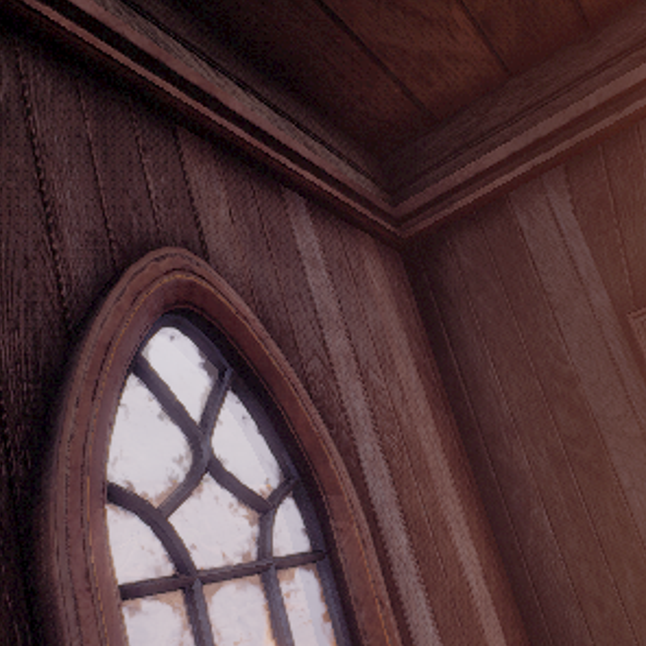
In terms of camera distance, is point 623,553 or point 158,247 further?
point 623,553

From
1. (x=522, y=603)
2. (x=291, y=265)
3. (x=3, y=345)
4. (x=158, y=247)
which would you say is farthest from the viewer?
(x=522, y=603)

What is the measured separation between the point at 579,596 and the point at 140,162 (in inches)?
106

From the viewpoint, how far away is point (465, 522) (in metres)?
3.27

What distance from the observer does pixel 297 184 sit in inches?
130

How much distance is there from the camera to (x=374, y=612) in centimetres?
225

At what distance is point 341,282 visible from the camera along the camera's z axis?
3.33 metres

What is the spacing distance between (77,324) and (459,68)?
259 centimetres

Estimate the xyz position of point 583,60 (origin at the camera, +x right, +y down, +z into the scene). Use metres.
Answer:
(1.39, -1.38, 3.63)

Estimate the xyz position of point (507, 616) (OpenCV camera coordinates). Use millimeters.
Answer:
(899, 1428, 3180)

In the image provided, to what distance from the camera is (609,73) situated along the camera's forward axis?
11.6 feet

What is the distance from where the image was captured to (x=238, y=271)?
267 cm

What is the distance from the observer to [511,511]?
344 centimetres

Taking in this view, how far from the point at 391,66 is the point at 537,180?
0.95 metres

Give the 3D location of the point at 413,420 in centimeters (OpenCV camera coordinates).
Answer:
(45, 47, 330)

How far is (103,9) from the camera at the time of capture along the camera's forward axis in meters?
2.57

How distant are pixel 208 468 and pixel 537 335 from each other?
6.79 feet

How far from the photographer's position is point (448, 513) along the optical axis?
3160 mm

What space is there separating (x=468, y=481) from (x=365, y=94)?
2.08 meters

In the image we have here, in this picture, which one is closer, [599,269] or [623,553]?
[623,553]

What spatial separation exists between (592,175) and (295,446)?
2.22 metres

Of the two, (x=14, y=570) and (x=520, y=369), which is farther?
(x=520, y=369)

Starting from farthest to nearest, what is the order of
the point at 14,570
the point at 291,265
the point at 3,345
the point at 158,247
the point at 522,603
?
the point at 522,603 > the point at 291,265 > the point at 158,247 > the point at 3,345 > the point at 14,570
